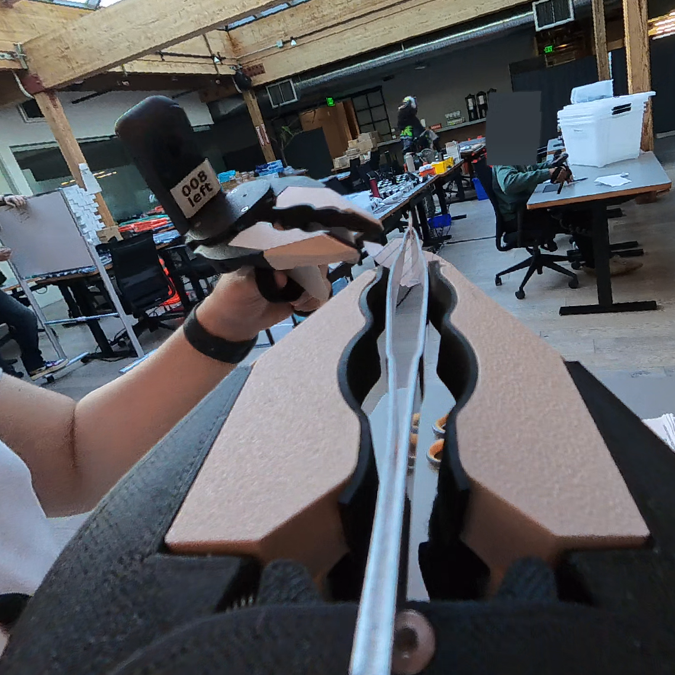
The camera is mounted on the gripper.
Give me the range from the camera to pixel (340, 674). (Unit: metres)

0.051 m.

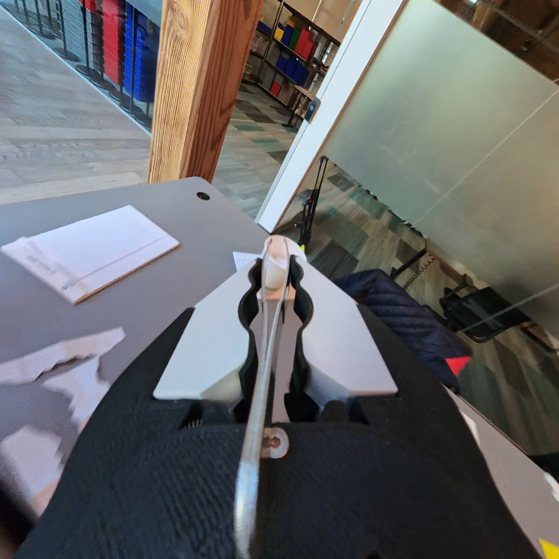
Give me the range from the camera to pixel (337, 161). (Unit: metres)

1.850 m.

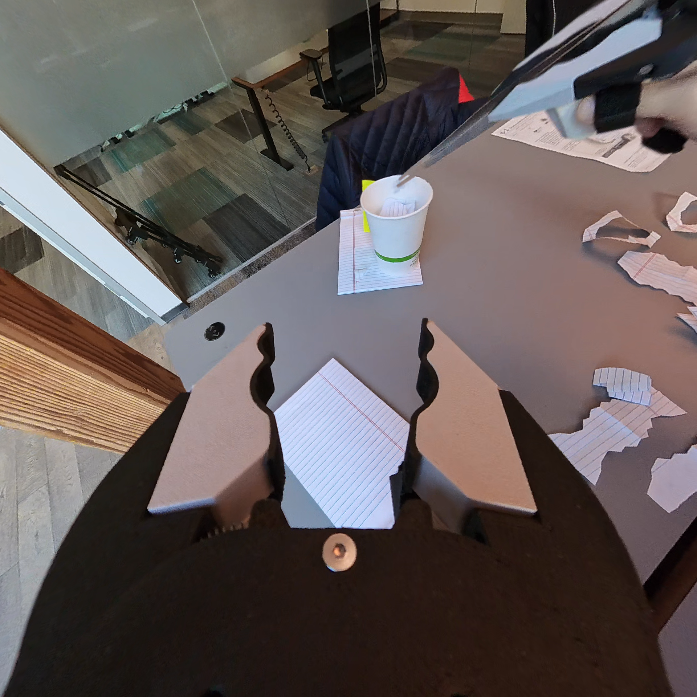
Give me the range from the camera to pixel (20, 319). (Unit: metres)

0.458 m.

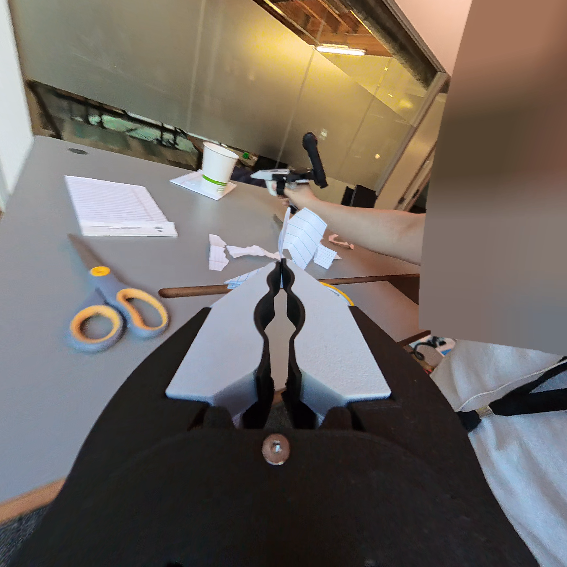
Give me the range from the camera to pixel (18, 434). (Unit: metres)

0.157 m.

